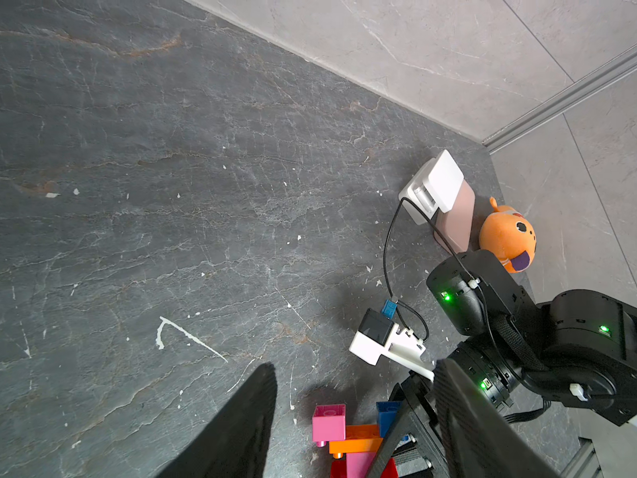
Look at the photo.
Is the tool tip left of the pink block at column 329, row 419? Answer in JSON.
=> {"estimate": false}
find the forward offset of the pink block at column 329, row 419 from the fingertips along the gripper's pointing direction
Give it in cm. Answer in JSON.
=> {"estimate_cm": 8.1}
In the wrist-mounted camera's picture, how far above or below the tool's aim does the pink block at column 329, row 419 appear (cm)? Answer in JSON. Count down as positive.
=> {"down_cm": 16.6}
